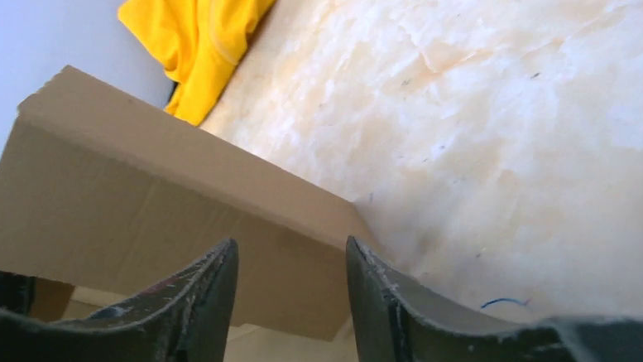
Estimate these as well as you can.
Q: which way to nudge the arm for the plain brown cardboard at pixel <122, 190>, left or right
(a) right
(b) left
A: b
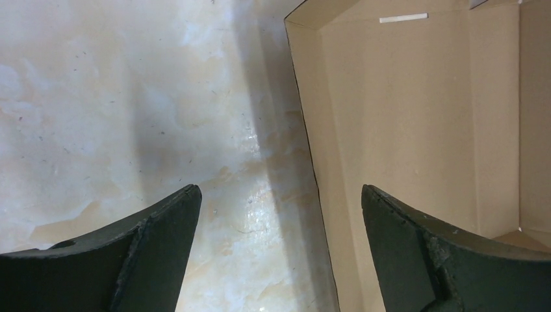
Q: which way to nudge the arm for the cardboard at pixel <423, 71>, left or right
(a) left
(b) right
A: b
